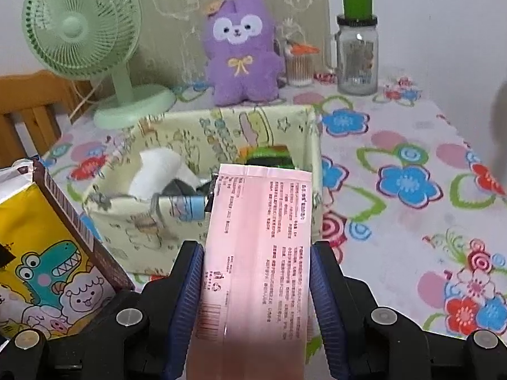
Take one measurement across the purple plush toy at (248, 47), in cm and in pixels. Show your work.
Actual size ≈ 12.4 cm
Edges: (206, 51), (273, 45)
Size in the image = √((273 − 206)² + (51 − 45)²) = 67 px
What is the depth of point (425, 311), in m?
0.242
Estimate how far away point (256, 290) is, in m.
0.112
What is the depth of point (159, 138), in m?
0.390
